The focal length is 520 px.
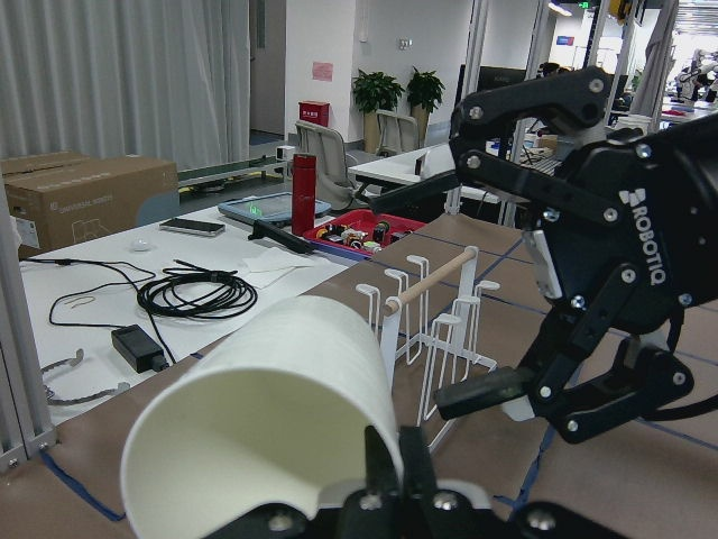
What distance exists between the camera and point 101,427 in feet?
1.950

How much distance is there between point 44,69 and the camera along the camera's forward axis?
10.477 ft

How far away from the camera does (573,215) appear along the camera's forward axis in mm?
205

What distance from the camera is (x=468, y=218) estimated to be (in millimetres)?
1469

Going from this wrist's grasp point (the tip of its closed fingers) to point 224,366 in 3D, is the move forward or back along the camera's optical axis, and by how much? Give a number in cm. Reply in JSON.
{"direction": "back", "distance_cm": 2.2}

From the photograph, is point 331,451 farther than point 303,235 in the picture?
No

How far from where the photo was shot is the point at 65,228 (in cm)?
266.1

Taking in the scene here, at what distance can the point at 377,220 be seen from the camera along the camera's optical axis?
1564 mm

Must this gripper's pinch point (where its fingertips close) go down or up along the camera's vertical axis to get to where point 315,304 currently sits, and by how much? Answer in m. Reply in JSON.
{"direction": "up", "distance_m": 0.045}

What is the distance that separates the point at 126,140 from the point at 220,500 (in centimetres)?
409.7

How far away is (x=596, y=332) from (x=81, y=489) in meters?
0.516

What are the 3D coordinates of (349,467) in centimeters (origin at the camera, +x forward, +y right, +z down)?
(19.7, -0.5, 7.4)

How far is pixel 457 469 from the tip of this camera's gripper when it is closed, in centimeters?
46.2

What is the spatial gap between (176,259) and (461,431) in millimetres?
853

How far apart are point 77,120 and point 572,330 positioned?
3924 mm

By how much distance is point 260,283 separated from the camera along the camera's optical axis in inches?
45.21

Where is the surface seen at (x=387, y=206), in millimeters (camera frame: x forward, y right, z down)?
(214, 11, -27)

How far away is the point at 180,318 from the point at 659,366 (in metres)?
0.907

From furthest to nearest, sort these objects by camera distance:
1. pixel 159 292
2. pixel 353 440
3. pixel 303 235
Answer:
pixel 303 235 → pixel 159 292 → pixel 353 440

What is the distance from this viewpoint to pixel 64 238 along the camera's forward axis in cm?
266.6

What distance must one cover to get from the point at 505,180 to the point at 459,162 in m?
0.019

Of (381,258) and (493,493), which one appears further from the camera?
(381,258)

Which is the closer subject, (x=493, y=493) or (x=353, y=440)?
(x=353, y=440)

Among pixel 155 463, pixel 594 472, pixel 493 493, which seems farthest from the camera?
pixel 594 472

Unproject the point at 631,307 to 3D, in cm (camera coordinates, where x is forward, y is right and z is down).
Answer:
(21.3, 11.0, 1.4)

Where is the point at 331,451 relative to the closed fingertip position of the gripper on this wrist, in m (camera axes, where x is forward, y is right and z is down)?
(0.039, -0.024, 0.012)

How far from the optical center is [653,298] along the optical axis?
0.212m
